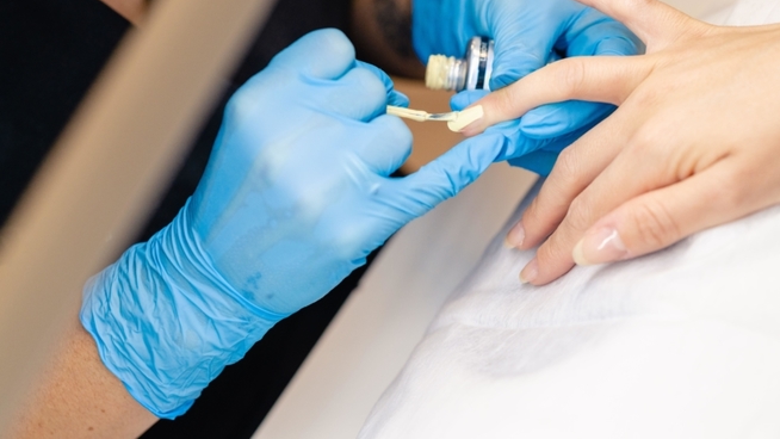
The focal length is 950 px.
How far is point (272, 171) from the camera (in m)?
0.394
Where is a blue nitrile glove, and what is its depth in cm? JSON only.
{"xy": [266, 223], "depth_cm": 39.8}
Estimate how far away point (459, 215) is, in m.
0.531
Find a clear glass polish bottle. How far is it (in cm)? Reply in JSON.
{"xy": [462, 68], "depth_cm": 46.1}
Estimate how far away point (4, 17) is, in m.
0.396
